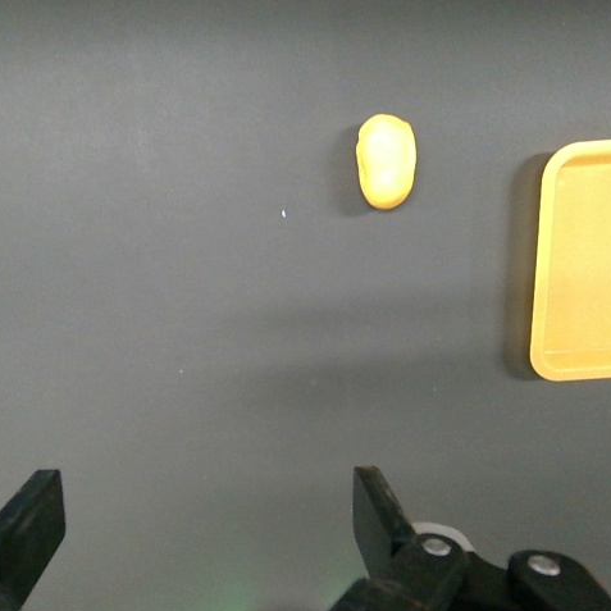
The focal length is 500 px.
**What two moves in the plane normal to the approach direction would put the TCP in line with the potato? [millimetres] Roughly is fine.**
right 157 millimeters; up 184 millimeters

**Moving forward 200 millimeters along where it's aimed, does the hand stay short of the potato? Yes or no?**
yes

